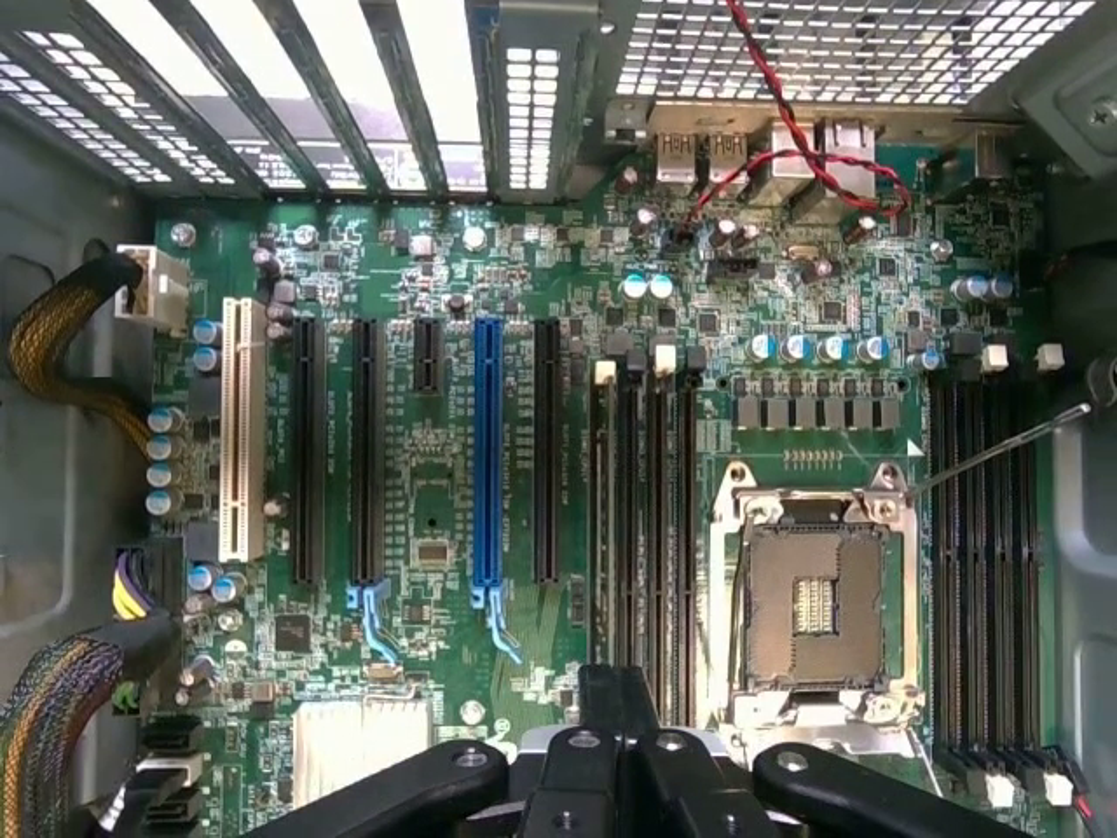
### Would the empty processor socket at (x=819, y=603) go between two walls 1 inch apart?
No.

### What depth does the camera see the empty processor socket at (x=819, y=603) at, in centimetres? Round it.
24

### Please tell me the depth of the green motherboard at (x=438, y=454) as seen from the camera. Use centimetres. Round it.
24

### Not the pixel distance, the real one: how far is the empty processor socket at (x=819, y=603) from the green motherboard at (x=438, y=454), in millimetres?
145

